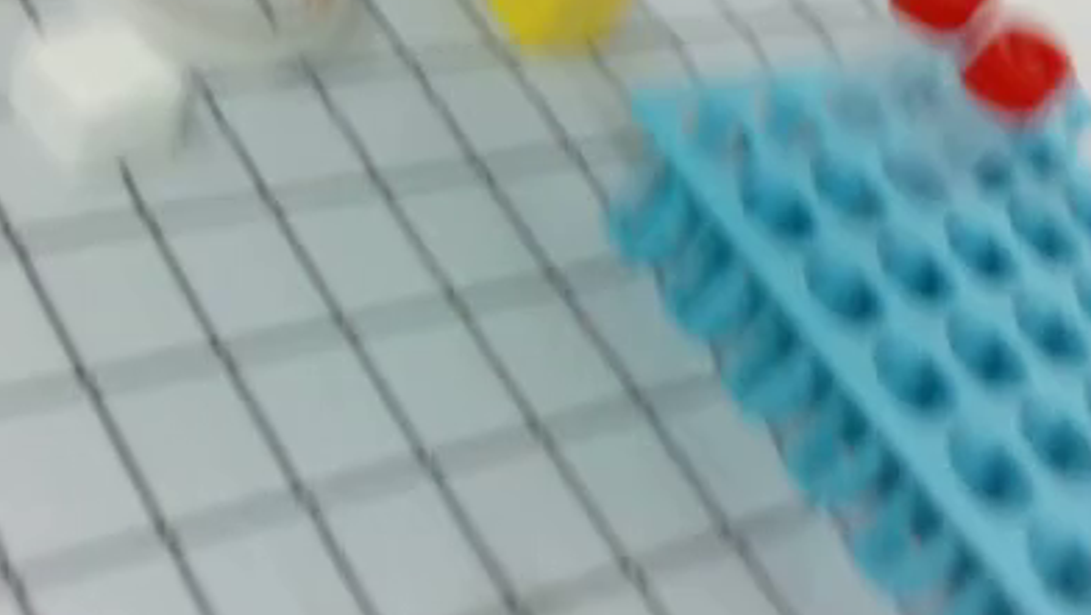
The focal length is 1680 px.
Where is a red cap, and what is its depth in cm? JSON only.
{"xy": [1020, 68], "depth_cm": 49.0}
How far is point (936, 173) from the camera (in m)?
0.518
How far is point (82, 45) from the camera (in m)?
0.465
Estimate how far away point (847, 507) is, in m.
0.498
